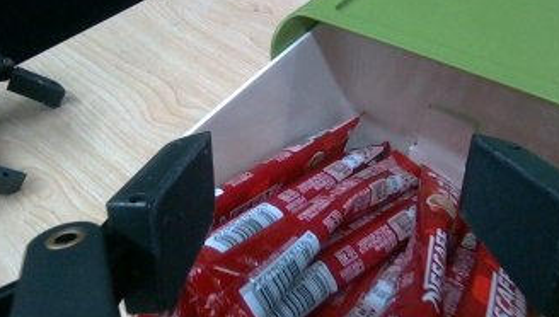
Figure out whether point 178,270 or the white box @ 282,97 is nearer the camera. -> point 178,270
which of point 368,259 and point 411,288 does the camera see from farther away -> point 368,259
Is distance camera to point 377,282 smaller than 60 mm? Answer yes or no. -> No.
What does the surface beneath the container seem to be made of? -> It seems to be made of light wood or a wood-look laminate.
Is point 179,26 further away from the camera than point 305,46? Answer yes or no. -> Yes.
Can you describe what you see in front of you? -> I see an open container with pale inner walls and a green outer surface, holding many red Nescafe packets, some with barcodes. It sits on a light surface with a wood-grain pattern. Dark gripper fingers are in view on both sides.
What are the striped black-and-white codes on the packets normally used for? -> Scanning to identify the product
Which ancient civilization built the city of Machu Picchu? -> The Inca
